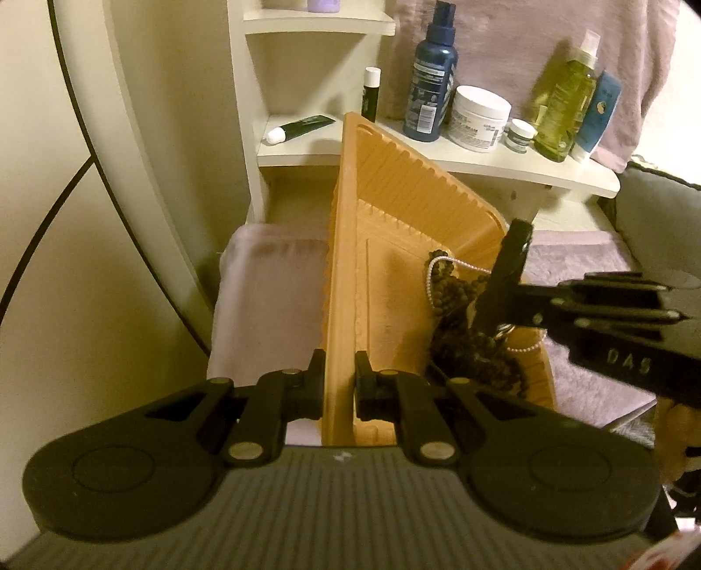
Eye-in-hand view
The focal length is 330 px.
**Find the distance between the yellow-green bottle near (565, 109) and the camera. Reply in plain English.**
It's 11.0 inches away.

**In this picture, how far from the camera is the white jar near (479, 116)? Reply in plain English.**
Somewhere near 11.2 inches.

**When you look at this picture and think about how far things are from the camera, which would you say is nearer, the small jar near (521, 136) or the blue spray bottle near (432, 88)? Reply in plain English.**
The blue spray bottle.

